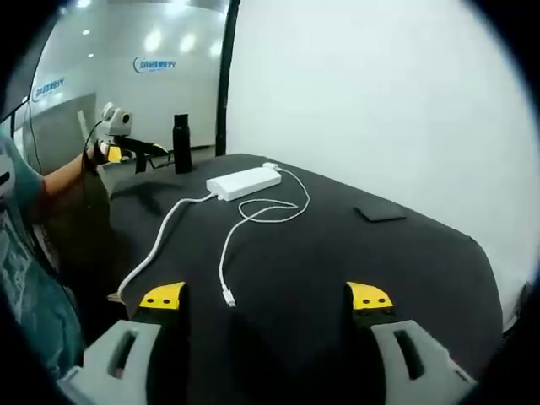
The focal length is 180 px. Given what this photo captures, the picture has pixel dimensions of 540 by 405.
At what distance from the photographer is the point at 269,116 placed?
2.538ft

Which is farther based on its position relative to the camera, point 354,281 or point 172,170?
point 172,170

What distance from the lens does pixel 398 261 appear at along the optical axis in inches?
9.73

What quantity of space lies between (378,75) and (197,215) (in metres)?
0.69

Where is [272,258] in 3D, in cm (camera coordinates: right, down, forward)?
(0.5, 8.5, 25.8)

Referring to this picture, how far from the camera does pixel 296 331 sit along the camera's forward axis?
0.500 feet

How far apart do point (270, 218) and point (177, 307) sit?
297mm

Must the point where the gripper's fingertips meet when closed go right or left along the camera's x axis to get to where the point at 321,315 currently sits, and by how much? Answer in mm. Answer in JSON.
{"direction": "right", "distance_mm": 49}

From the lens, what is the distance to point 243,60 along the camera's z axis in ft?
2.48

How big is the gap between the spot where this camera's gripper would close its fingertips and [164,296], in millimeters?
86

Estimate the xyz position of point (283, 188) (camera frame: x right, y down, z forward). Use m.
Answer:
(0.043, -0.039, 0.522)

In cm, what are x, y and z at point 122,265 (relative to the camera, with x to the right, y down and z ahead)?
(-22.5, 9.7, 19.2)

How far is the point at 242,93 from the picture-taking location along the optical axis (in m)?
0.84

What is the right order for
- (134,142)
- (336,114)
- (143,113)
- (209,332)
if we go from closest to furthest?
(209,332) → (134,142) → (336,114) → (143,113)

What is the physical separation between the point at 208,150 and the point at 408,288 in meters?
1.15

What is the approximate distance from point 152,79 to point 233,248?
3.053 feet

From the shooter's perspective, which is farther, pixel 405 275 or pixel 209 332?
pixel 405 275

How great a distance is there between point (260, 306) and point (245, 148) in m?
0.89

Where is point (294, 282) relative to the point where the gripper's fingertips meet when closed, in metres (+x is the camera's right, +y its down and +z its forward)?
(0.023, 0.051, 0.091)

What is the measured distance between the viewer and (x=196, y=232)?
297 millimetres

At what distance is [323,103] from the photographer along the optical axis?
1.914 ft

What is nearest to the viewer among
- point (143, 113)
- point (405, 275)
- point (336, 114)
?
point (405, 275)

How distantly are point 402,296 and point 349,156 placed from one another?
0.52 meters

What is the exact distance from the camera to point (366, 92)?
0.46m

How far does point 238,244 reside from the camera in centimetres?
28.2

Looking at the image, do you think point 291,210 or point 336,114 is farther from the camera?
point 336,114

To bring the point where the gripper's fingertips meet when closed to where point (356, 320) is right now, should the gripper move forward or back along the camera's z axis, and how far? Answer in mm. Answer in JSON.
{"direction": "back", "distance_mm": 64}
